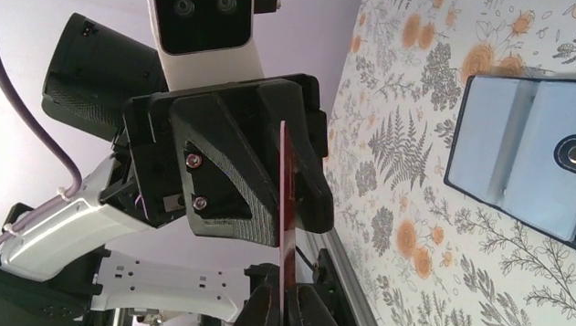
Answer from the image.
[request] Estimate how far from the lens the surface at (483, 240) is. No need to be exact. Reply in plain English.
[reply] Looks like 33 cm.
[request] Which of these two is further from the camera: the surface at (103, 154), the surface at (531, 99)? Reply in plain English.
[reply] My answer is the surface at (103, 154).
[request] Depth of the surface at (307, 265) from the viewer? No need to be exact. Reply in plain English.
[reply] Roughly 68 cm.
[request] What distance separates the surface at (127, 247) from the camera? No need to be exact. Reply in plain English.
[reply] The surface at (127, 247) sits about 86 cm away.
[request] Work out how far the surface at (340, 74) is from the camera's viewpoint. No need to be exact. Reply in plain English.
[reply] Depth: 74 cm.
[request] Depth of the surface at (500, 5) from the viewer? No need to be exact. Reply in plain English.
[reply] The surface at (500, 5) sits about 34 cm away.
